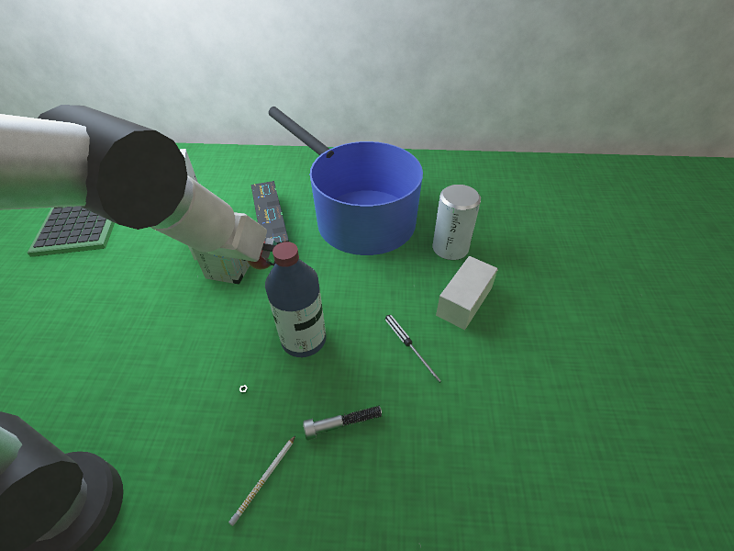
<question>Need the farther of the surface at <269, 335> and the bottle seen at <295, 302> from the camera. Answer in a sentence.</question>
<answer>When the surface at <269, 335> and the bottle seen at <295, 302> are compared by camera distance, the farther is the surface at <269, 335>.</answer>
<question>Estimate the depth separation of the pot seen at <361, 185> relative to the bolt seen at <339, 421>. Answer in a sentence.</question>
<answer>Seen from the camera, the pot seen at <361, 185> lies further off than the bolt seen at <339, 421> by about 13.5 inches.</answer>
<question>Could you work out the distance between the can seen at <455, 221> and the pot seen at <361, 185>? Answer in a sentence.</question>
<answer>The vector from the can seen at <455, 221> to the pot seen at <361, 185> has a length of 10.6 inches.</answer>
